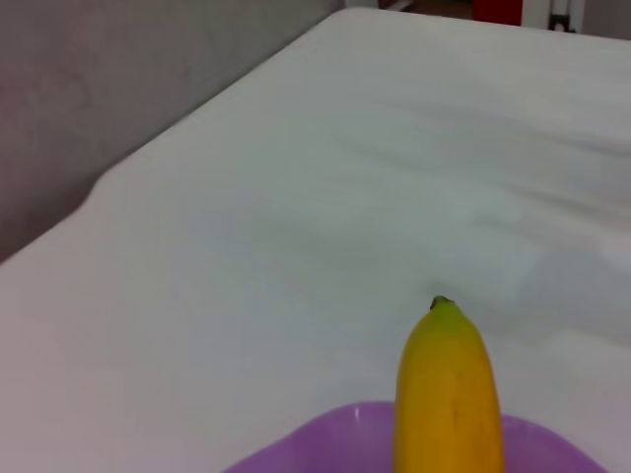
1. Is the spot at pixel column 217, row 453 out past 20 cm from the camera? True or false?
true
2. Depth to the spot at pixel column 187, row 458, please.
About 32.4 cm from the camera.
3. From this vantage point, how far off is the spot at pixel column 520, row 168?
Its depth is about 45.5 cm.
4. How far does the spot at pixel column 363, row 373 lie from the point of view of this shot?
Depth: 34.6 cm.
